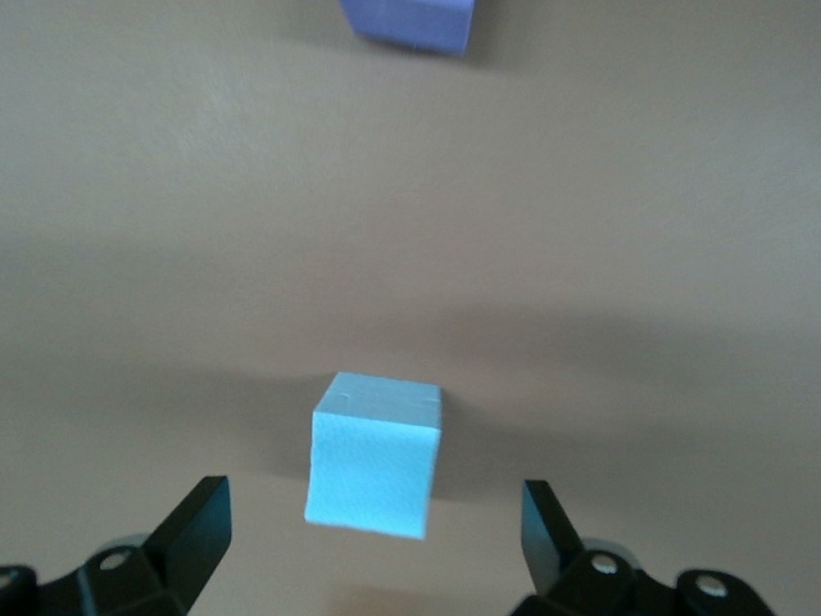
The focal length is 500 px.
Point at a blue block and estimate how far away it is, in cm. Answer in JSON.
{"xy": [375, 451], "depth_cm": 23.0}
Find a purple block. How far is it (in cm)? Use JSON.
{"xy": [407, 23], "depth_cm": 22.6}
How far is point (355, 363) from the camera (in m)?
0.290
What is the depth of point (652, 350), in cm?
28.2
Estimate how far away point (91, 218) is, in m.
0.279
